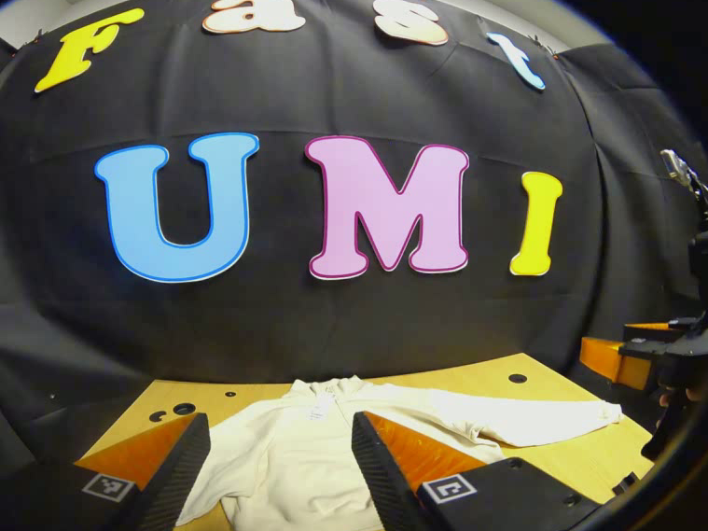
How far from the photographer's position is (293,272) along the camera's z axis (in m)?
0.577

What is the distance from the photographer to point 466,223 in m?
0.632

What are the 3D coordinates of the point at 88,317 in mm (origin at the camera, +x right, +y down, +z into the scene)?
(-603, 129, 475)

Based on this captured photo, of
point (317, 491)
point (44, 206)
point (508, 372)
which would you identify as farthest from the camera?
point (508, 372)

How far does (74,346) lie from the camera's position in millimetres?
468

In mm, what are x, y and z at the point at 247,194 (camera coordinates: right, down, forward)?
(-192, -154, 518)

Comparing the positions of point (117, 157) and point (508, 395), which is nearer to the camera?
point (117, 157)

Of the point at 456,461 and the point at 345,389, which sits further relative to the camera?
the point at 345,389

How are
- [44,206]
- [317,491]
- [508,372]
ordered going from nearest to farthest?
1. [317,491]
2. [44,206]
3. [508,372]

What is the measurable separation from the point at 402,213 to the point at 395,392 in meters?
0.432

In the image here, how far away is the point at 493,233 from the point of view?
657 millimetres

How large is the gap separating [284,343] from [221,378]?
0.650ft

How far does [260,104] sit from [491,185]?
52.8 cm

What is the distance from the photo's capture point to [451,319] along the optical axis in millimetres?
699

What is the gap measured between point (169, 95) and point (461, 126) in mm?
619

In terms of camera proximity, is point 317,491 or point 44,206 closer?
point 317,491

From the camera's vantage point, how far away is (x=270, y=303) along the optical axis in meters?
0.586

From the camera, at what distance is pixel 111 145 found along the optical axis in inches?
16.30

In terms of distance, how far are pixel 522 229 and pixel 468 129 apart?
302 mm

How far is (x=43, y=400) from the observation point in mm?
354

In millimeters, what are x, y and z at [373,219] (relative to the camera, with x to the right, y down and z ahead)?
(40, -101, 577)

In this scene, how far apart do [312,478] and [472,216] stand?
0.647 metres

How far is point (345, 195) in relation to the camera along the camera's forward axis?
554 mm
